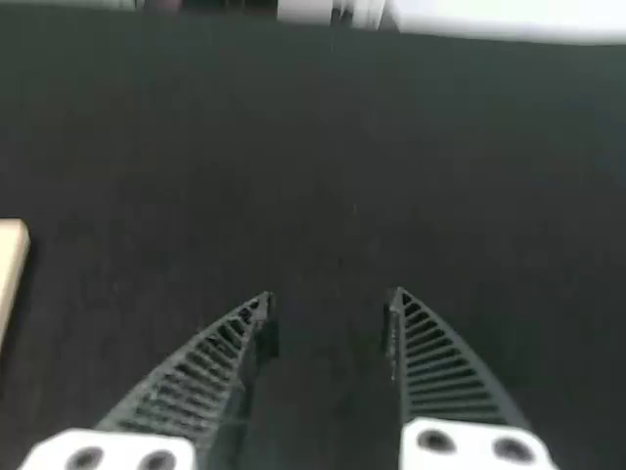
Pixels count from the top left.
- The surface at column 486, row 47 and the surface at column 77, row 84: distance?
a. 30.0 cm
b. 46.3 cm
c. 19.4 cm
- a
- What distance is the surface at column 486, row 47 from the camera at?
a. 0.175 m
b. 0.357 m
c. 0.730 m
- b
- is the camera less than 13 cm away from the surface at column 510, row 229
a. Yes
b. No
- b
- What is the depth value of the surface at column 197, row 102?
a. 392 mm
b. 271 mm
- b
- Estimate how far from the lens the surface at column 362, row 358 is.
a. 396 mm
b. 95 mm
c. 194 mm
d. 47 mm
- c
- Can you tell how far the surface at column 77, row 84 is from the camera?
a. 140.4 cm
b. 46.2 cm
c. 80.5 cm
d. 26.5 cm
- d
